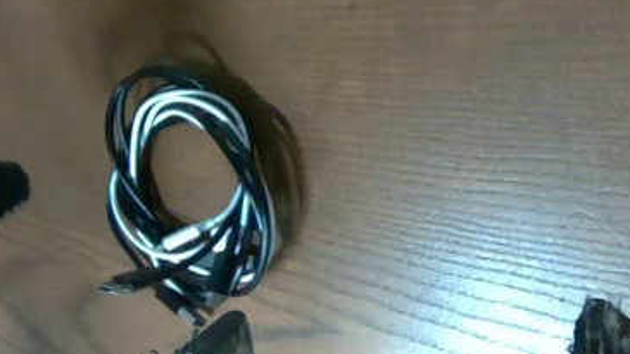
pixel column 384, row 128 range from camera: 10.4 inches
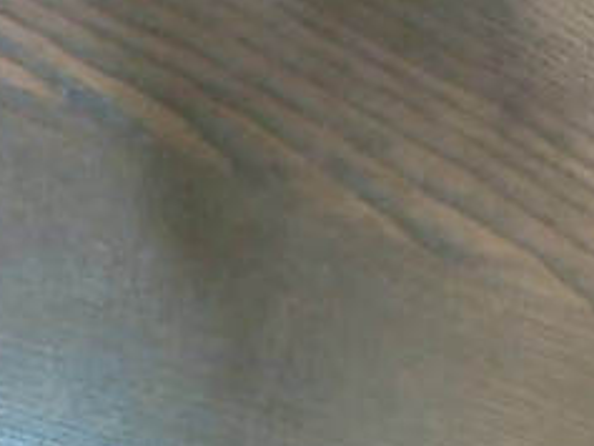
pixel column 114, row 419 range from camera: 11.8 inches
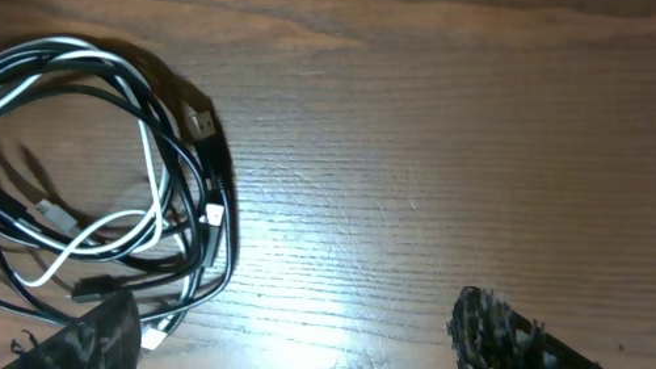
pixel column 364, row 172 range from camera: 8.9 inches
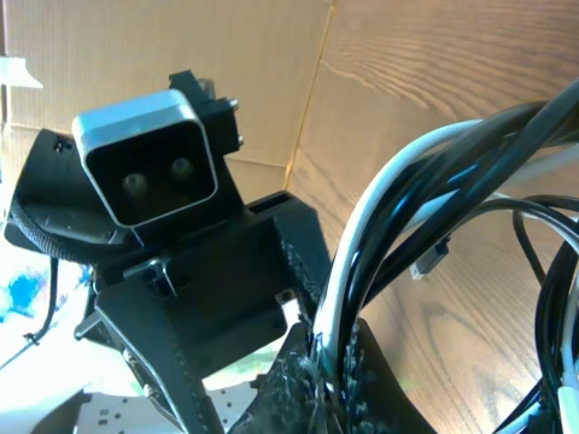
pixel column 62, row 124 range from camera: 34.2 inches
